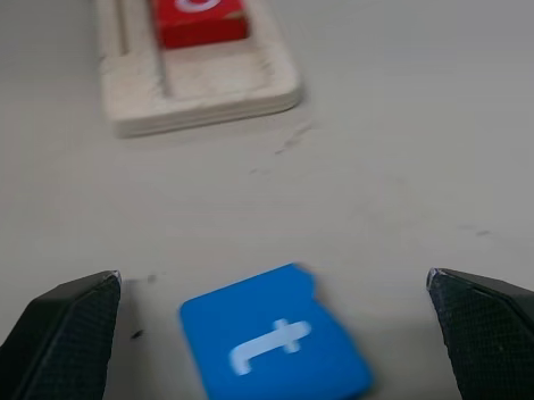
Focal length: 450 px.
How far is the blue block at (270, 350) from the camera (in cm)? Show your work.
Actual size ≈ 2.9 cm
Opposite edges: (202, 380), (337, 323)
Size in the image = √((337 - 202)² + (380 - 323)²) = 147 px
Depth = focal length × actual size / size in the image = 450 × 2.9 / 147 = 8.9 cm
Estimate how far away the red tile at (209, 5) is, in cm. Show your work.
Actual size ≈ 2.9 cm
Opposite edges: (153, 15), (241, 1)
Size in the image = √((241 - 153)² + (15 - 1)²) = 89 px
Depth = focal length × actual size / size in the image = 450 × 2.9 / 89 = 14.7 cm
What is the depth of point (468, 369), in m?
0.08
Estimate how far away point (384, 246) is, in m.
0.11
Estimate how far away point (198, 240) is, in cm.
11.0
